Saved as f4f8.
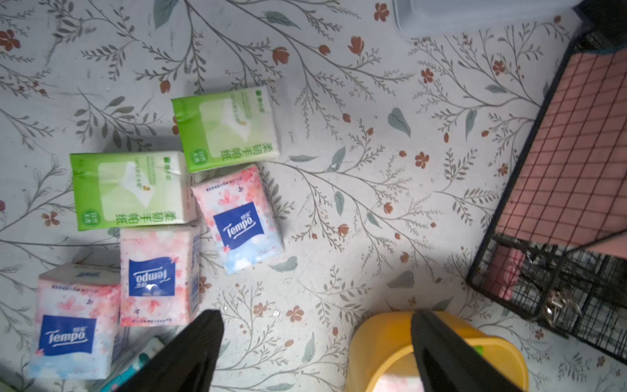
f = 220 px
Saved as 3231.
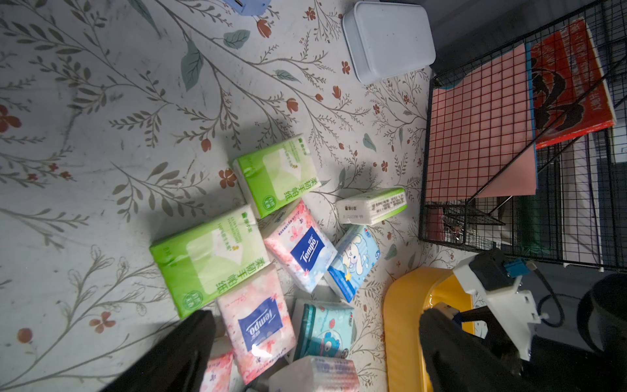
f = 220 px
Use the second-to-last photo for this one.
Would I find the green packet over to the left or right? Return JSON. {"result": "left"}
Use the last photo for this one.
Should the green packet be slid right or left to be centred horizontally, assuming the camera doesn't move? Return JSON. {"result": "right"}
